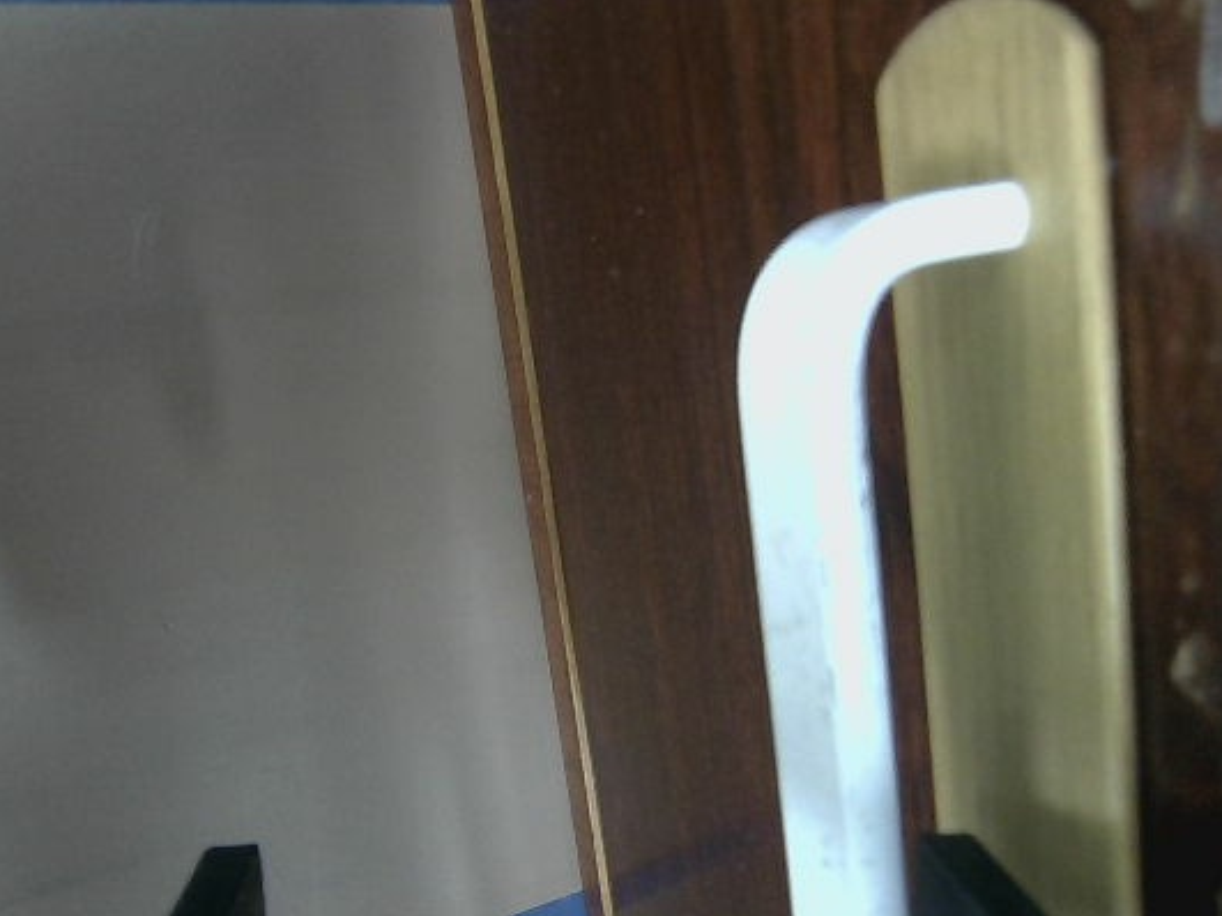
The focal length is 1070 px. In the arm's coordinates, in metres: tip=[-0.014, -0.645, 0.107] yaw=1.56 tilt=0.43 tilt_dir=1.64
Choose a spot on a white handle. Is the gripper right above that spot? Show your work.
White handle: at (822, 286)
Where the gripper would land: (369, 689)
Offset right in the image: about 0.003 m
Offset up in the image: about 0.081 m
Image right, in the arm's axes = (cos(yaw), sin(yaw)) = (cos(1.56), sin(1.56)) = (0.011, 1.000)
Image up, in the arm's axes = (-sin(yaw), cos(yaw)) = (-1.000, 0.011)
Move = offset right * image right + offset up * image up = 0.003 * (0.011, 1.000) + 0.081 * (-1.000, 0.011) = (-0.081, 0.004) m
Target = tip + move = (-0.014, -0.645) + (-0.081, 0.004) = (-0.095, -0.641) m
Distance to move = sqrt((-0.081)^2 + 0.004^2) = 0.081 m
Lined up (within 0.02 m)? 0.081 >= 0.02, so no
